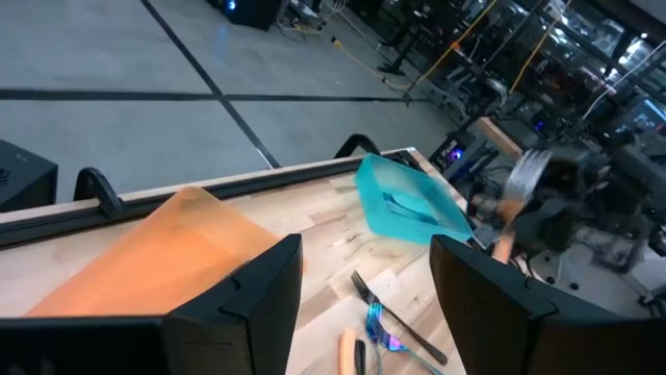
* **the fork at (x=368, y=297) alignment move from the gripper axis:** right: 1.6 in; down: 11.1 in
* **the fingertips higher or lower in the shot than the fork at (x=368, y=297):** higher
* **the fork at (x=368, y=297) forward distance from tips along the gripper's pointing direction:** 13.5 in
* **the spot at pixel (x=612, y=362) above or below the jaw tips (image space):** below
